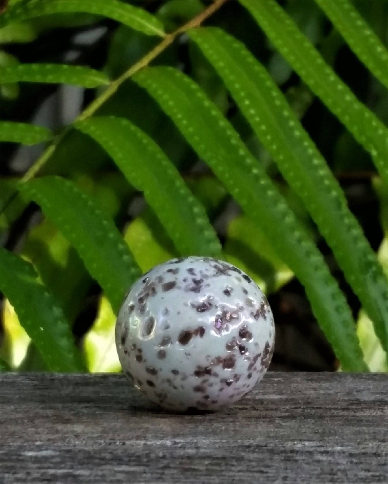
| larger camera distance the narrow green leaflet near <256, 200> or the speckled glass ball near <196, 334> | the narrow green leaflet |
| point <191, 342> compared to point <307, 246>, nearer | point <191, 342> |
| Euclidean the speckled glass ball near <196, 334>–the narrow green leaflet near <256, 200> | 4.4 cm |
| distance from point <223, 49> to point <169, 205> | 2.9 cm |
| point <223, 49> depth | 14.8 cm |
